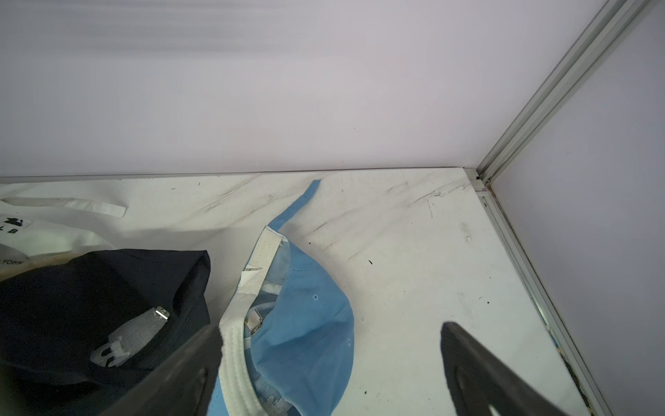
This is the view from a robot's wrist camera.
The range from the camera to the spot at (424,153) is 469 mm.
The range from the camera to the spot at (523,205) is 442 mm.
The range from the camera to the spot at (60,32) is 269 mm.
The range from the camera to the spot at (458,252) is 384 mm.
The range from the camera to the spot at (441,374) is 291 mm.
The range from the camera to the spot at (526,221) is 437 mm.
